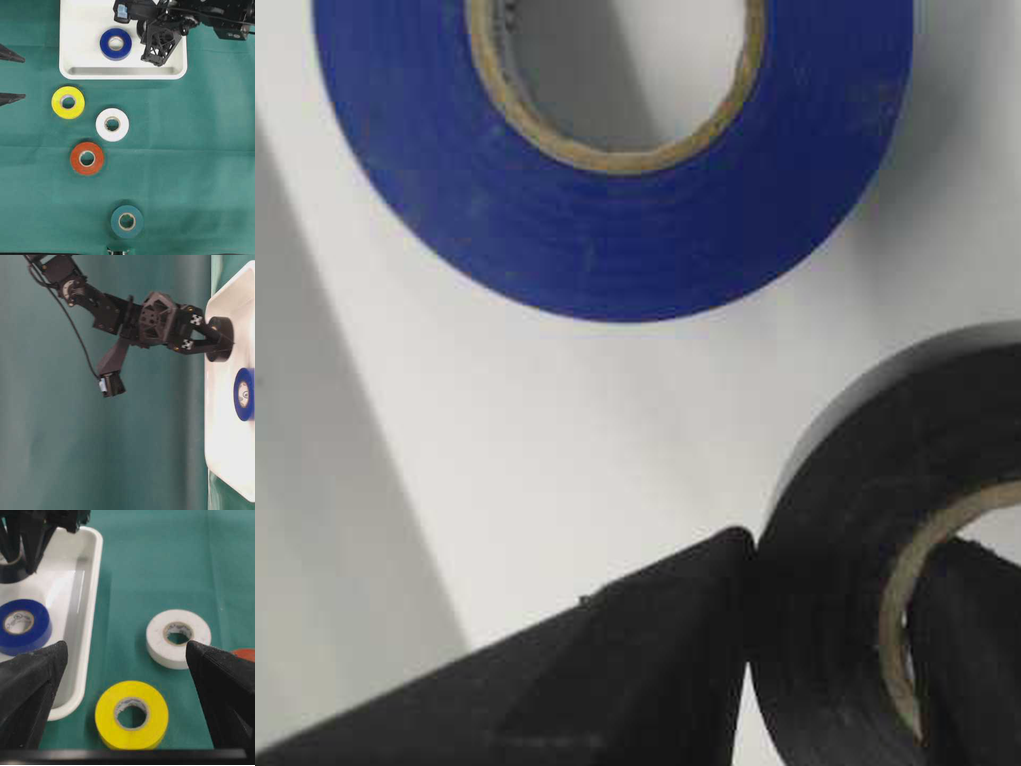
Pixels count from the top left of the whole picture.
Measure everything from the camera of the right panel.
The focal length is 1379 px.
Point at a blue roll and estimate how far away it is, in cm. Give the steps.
Location: (614, 191)
Opposite edges: (357, 161), (879, 161)
Size in pixels = 879 - 357 = 522 px
Real size ~ 6.6 cm
Depth = focal length * real size / size in pixels = 1379 * 6.6 / 522 = 17.4 cm
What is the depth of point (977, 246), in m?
0.20
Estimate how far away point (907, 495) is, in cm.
14.5
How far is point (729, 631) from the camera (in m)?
0.15
